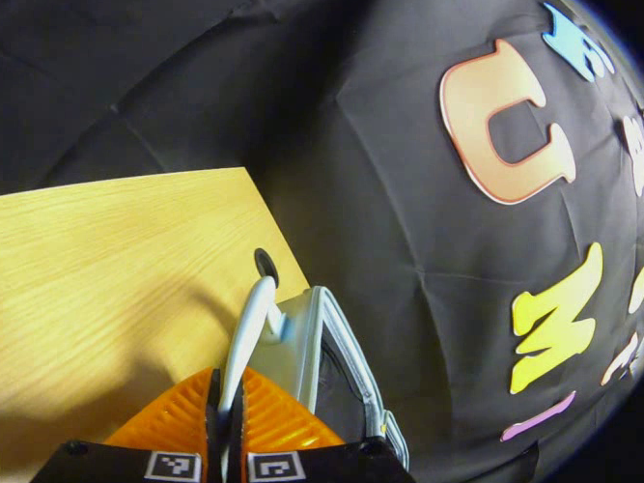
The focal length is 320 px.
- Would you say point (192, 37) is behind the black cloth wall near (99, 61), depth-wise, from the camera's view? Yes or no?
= yes
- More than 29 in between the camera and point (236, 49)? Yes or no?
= no
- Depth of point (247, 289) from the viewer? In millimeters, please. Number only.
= 290
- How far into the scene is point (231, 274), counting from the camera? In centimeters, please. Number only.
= 27.0
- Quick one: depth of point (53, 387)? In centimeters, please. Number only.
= 7.4
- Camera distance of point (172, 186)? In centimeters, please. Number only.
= 23.9
